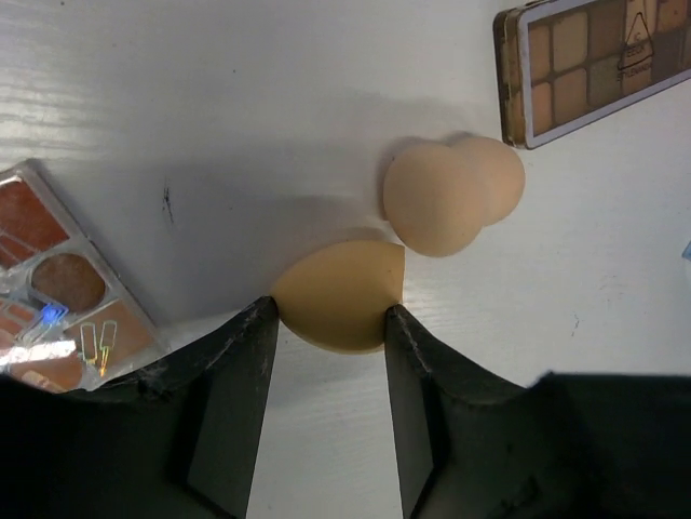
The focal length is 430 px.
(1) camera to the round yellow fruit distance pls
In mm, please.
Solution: can't see any round yellow fruit
(2) What distance separates the reddish palette from the camera? In mm, please.
Solution: 121
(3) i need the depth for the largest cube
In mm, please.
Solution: not visible
(4) Locate a paler sponge and estimate the distance from the camera (mm).
Solution: (448, 195), 135 mm
(5) Tell which is farther away: the point at (328, 328) or the point at (459, 347).
Solution: point at (459, 347)
